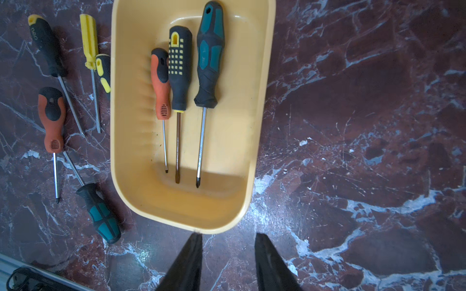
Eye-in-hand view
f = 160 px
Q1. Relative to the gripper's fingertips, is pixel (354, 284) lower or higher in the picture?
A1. Pixel (354, 284) is lower in the picture.

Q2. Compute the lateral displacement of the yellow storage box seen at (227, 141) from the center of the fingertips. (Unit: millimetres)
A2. It comes to 2 millimetres to the left.

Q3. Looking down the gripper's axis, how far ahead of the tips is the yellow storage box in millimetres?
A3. Roughly 137 millimetres.

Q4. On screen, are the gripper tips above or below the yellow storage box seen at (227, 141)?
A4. The gripper tips appear below the yellow storage box seen at (227, 141) in the shot.

